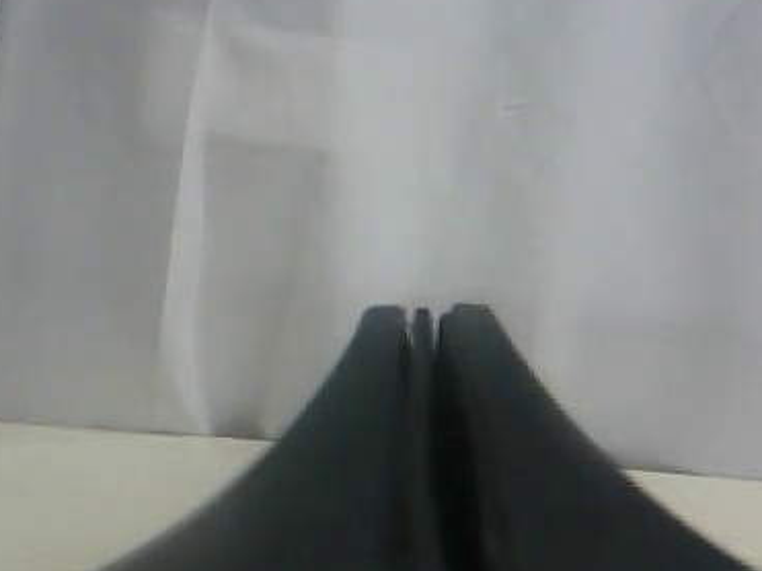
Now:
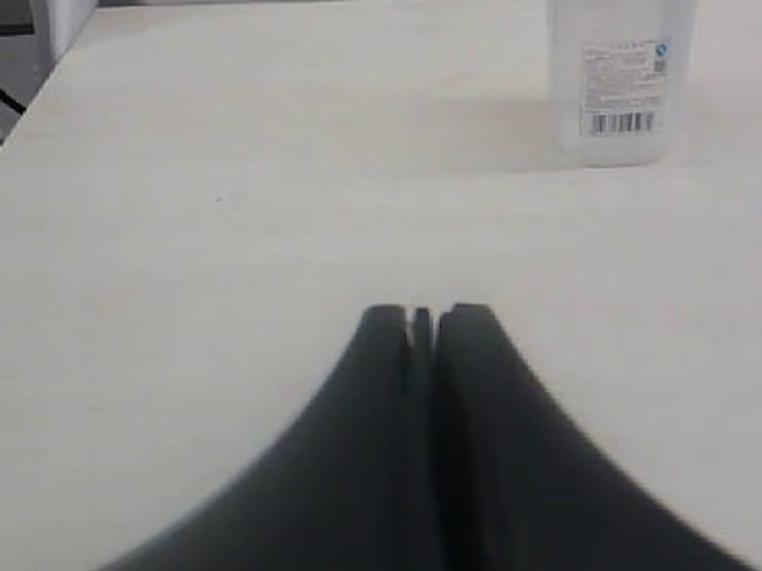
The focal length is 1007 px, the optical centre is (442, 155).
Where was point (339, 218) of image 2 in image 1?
out of view
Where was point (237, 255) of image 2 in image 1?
out of view
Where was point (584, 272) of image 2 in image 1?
out of view
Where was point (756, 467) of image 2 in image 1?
out of view
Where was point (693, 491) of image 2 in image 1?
out of view
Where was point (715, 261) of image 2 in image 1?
out of view
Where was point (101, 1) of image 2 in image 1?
out of view
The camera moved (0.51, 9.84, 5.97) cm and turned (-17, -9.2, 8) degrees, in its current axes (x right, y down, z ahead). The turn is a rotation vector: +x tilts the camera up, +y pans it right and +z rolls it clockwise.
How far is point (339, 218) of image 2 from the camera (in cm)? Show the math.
Same point in image 1: out of view, so can't triangulate
Estimated depth ≈ 47.4 cm
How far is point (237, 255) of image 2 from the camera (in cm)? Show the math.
Same point in image 1: out of view, so can't triangulate
Estimated depth ≈ 45.3 cm
